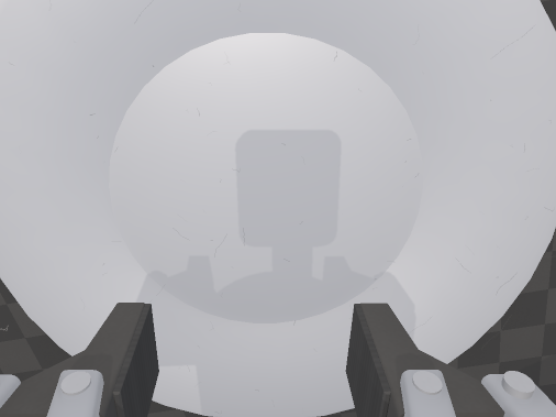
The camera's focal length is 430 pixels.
Along the line the hand is pointing, how far ahead of the fingertips does the plate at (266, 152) lie?
(A) 7.3 cm
(B) 12.9 cm
(C) 4.1 cm
A
What is the current distance between the fingertips and the spot at (26, 310)?
(A) 7.7 cm
(B) 11.5 cm
B
In the end effector frame, what up/down move lines me up with the plate?
(A) 2.1 cm down
(B) 2.1 cm up
B
on the wrist cam picture how far up or down is the spot at (410, 30) from where the fingers aim
(A) 6.2 cm down
(B) 6.2 cm up
B
how far in front of the tool tip is the spot at (410, 30), along the approach
(A) 11.1 cm
(B) 6.7 cm
B
